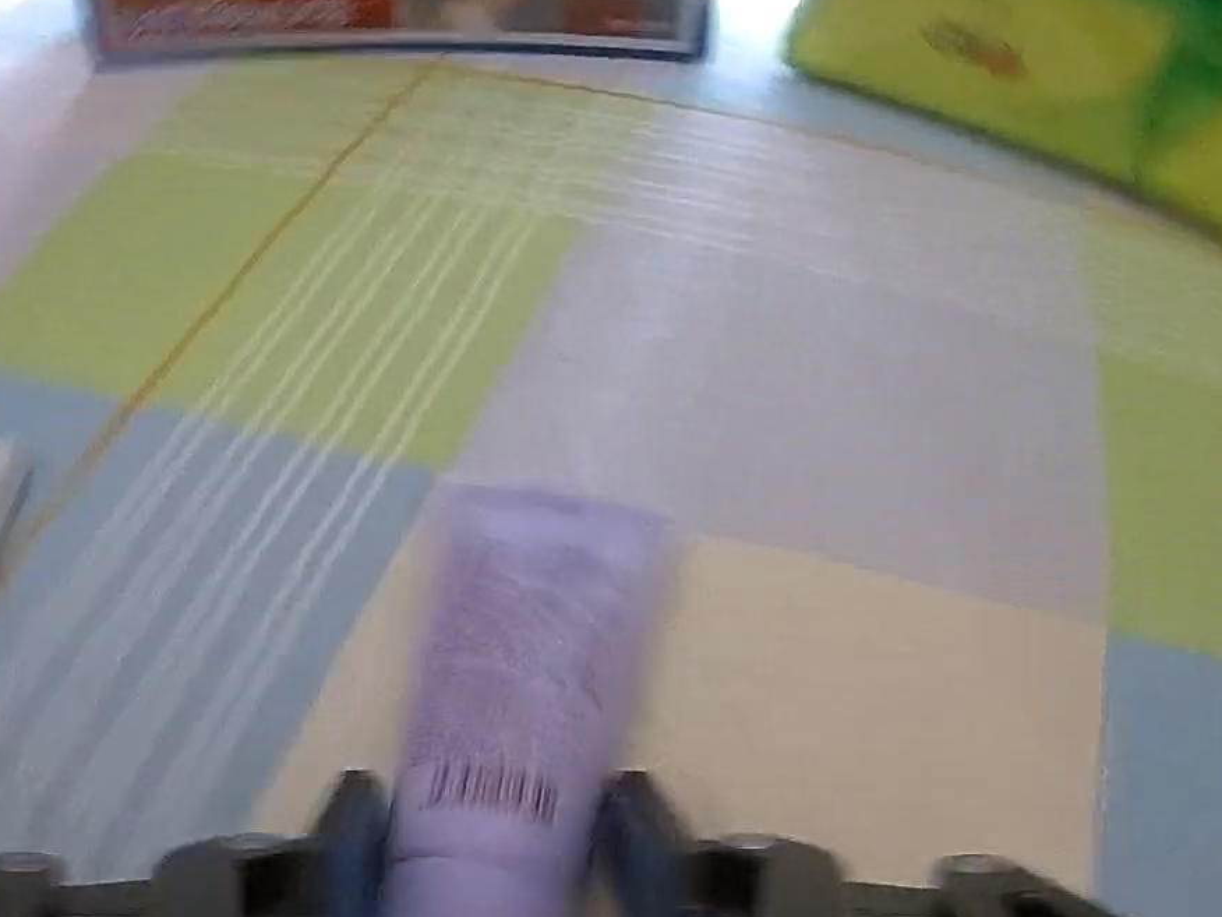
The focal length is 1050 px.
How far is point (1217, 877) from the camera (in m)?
0.16
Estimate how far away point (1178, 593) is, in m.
0.20
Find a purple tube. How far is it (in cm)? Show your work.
Position in the image: (547, 586)
Edge pixels: (405, 747), (601, 783)
Span in pixels = sqrt((601 - 405)^2 + (783 - 747)^2) = 199 px
Real span: about 2.7 cm
Distance = focal length * real span / span in pixels = 1050 * 2.7 / 199 = 14.2 cm
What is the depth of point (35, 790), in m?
0.17
